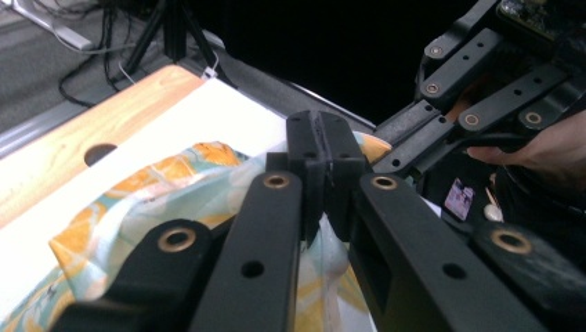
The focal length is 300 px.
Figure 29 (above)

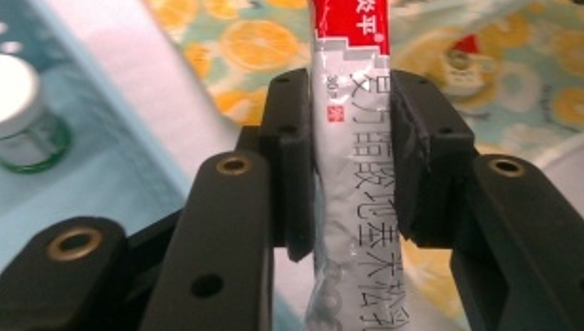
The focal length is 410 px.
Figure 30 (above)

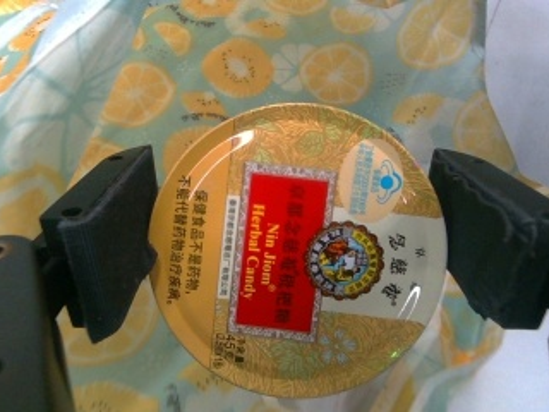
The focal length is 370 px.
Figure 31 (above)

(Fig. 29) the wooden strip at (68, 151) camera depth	43.0 centimeters
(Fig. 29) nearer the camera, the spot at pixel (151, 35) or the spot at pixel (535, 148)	the spot at pixel (535, 148)
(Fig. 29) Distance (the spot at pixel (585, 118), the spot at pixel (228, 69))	160.4 centimeters
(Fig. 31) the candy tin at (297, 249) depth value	8.0 centimeters
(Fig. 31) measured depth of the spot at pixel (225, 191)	8.0 centimeters
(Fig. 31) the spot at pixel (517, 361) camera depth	19.7 centimeters
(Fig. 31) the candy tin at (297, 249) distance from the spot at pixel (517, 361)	18.4 centimeters
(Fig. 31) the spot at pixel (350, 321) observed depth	8.1 centimeters
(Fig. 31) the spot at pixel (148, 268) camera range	8.2 centimeters
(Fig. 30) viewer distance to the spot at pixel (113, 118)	19.3 centimeters
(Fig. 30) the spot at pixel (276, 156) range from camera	8.1 centimeters
